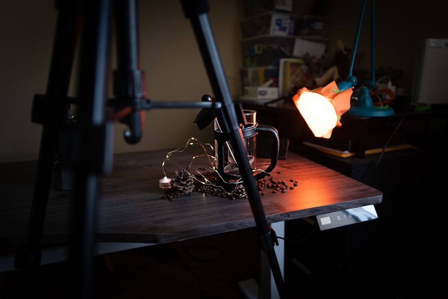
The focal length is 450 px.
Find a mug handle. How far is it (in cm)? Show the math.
Position in the image: (273, 149)
Edge pixels: (265, 175), (270, 126)
Span in pixels = √((270 - 265)² + (175 - 126)²) = 49 px
Real span ≈ 13.6 cm
Distance from the camera = focal length × real span / span in pixels = 450 × 13.6 / 49 = 124.9 cm
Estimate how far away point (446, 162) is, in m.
1.705
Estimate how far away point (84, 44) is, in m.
0.800
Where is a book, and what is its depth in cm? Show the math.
Position in the image: (292, 75)
Edge pixels: (283, 96), (299, 58)
Span in pixels = √((299 - 283)² + (96 - 58)²) = 41 px
Real span ≈ 20.9 cm
Distance from the camera = focal length × real span / span in pixels = 450 × 20.9 / 41 = 229.4 cm
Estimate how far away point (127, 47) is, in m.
0.878
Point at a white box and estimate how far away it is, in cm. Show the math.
Position in the image: (261, 92)
Edge pixels: (244, 91), (278, 93)
Span in pixels = √((278 - 244)² + (93 - 91)²) = 34 px
Real span ≈ 17.6 cm
Distance from the camera = focal length × real span / span in pixels = 450 × 17.6 / 34 = 232.9 cm
